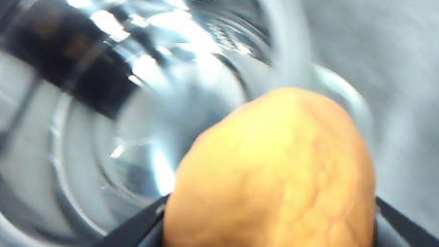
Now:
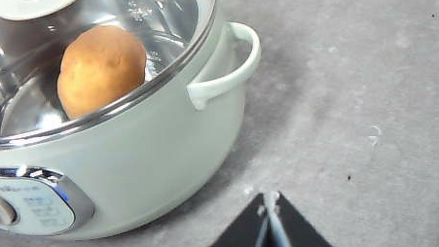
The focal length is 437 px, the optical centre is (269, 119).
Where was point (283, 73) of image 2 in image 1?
[375, 56]
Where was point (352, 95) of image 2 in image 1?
out of view
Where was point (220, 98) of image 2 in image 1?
hidden
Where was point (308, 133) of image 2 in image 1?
[409, 150]
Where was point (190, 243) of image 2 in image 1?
out of view
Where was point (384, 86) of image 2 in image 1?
out of view
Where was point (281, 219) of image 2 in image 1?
on the gripper
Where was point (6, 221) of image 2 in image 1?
out of view
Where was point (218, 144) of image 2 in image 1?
hidden
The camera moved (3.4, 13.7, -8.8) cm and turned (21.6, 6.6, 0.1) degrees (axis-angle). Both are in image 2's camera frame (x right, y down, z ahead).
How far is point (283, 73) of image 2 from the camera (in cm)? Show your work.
In image 1: (375, 56)
Lens distortion: small
With the camera's turn undone = (375, 56) rotated by (-21.6, -6.6, -0.1) degrees = (324, 223)
Parallax in y = 223 - 73 = 150 px
Pixels from centre = 223 - 119 = 104 px
Depth = (focal length * move down - pixels from centre * move ahead) / parallax = (437 * 13.7 - 104 * (-8.8)) / 150 = (5986.9 - (-915.2)) / 150 = 6902.1 / 150 = 46.0 cm
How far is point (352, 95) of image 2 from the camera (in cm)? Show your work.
In image 1: out of view, so can't triangulate
Depth by eye ~ 42.9 cm
